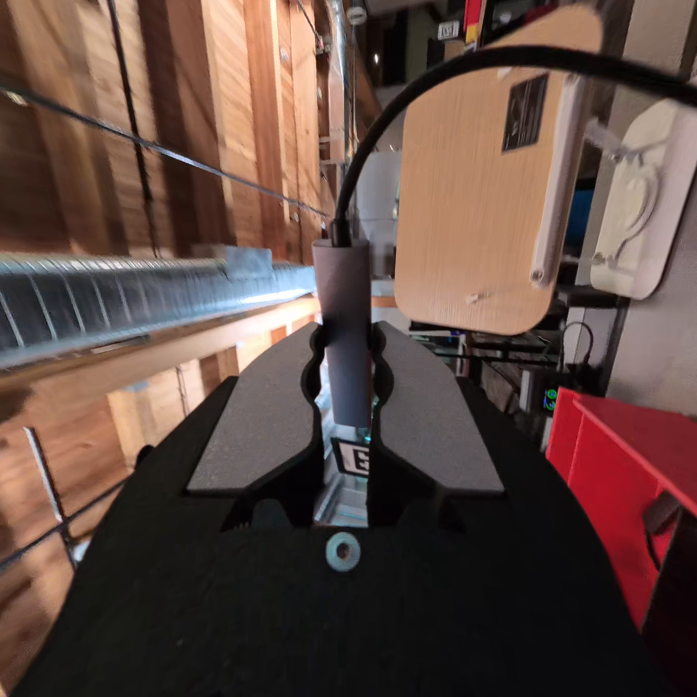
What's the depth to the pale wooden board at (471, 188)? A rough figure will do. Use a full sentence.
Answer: From where the picture was taken, the pale wooden board at (471, 188) is about 393 millimetres away.
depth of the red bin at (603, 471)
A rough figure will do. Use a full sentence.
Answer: The distance between the camera and the red bin at (603, 471) comes out to 325 millimetres.
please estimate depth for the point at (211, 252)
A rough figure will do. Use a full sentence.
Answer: The camera is separated from the point at (211, 252) by 2440 millimetres.
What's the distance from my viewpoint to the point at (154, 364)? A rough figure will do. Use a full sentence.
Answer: The distance between the lens and the point at (154, 364) is 2182 millimetres.
